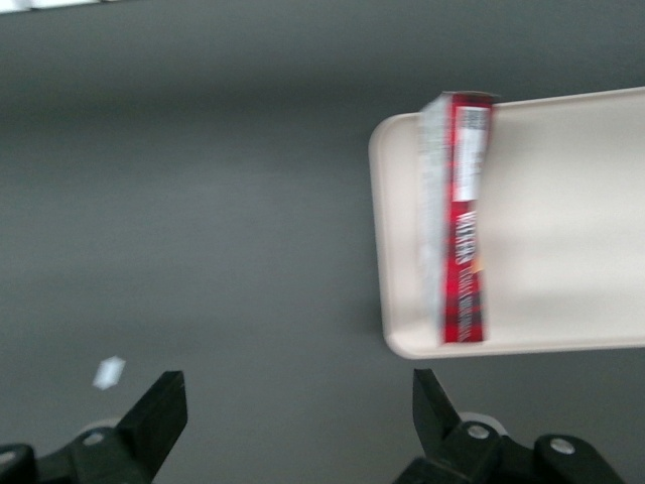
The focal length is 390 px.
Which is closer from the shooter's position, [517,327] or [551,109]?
[551,109]

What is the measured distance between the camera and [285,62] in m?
0.414

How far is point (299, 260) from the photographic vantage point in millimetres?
441

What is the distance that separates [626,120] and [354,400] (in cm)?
41.2

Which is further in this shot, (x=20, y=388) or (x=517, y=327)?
(x=20, y=388)

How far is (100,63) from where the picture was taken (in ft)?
1.422

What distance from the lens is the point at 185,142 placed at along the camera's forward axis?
1.430 ft

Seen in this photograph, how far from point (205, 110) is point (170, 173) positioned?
0.081 meters

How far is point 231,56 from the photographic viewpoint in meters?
0.419

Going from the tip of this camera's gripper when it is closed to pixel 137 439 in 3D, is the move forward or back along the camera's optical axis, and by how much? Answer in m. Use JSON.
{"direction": "back", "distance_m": 0.051}

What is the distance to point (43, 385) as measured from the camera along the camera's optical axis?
1.618ft

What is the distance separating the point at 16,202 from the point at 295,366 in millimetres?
386

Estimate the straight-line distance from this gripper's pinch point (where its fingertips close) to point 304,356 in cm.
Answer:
30.1

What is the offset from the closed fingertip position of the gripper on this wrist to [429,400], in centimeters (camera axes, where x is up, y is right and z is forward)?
(0.5, 4.5, -4.3)

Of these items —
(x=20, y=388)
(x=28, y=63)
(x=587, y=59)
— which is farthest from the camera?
(x=20, y=388)

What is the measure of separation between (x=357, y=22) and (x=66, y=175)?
371 millimetres

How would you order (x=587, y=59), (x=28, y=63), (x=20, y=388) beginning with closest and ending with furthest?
(x=587, y=59) < (x=28, y=63) < (x=20, y=388)

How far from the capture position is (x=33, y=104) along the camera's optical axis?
1.466 feet

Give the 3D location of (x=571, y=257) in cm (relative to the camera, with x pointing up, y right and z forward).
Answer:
(-1.1, 26.1, 41.1)

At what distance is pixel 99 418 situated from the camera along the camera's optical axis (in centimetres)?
49.3

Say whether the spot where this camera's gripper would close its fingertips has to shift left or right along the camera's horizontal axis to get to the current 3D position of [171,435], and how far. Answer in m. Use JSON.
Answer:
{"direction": "left", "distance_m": 0.041}

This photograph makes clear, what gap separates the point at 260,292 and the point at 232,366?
9.8 centimetres

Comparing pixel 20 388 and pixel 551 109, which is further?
pixel 20 388

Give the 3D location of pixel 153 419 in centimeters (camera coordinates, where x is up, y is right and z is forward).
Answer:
(-5.3, -5.3, 12.0)

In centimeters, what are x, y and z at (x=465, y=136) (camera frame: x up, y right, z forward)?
(8.4, 10.6, 29.5)

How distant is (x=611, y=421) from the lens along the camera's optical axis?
0.430 m

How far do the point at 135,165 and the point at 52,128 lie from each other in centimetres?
10.7
